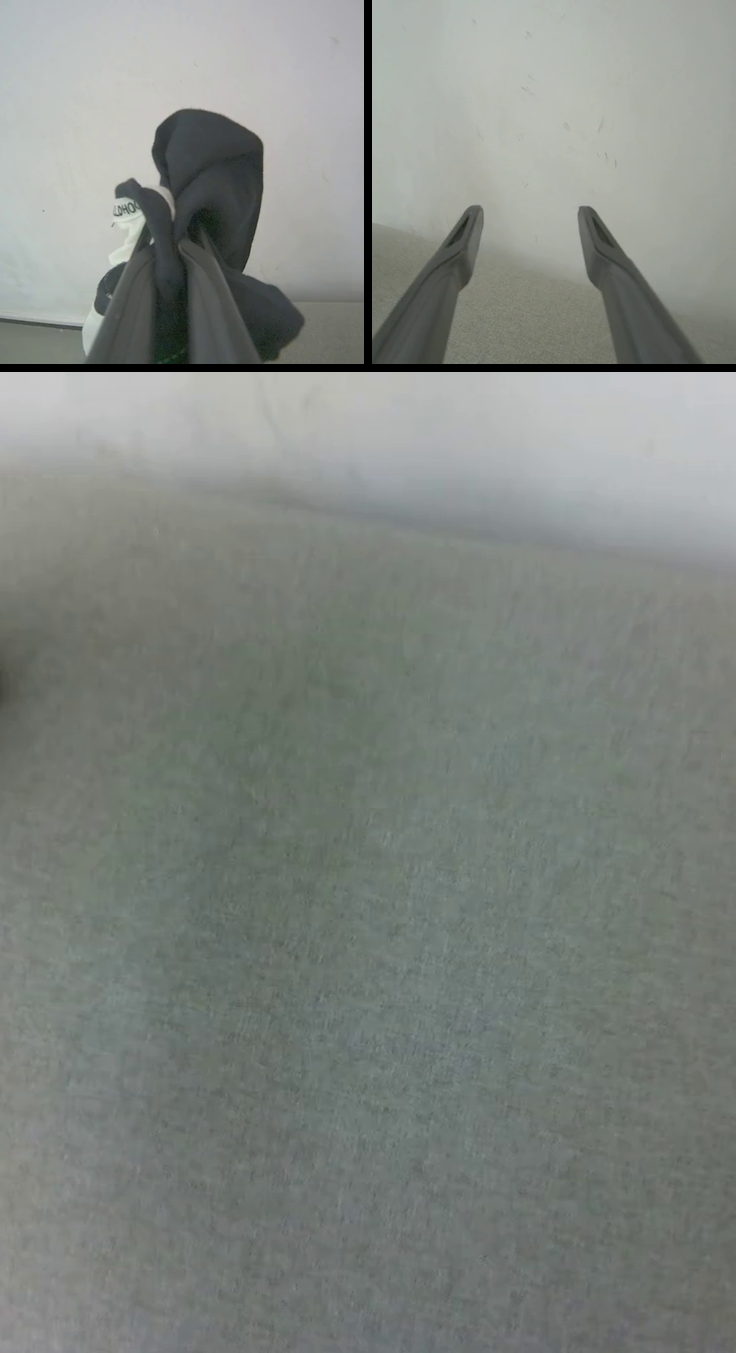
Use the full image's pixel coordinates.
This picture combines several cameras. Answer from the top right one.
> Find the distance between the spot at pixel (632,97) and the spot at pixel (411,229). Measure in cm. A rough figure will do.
70 centimetres.
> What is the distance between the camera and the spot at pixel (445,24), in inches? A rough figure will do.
20 inches.
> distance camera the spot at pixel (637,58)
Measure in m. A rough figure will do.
0.40 metres.
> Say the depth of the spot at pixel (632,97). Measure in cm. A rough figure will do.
42 centimetres.
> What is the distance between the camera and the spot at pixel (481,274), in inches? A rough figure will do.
16 inches.
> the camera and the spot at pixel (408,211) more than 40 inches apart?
No.
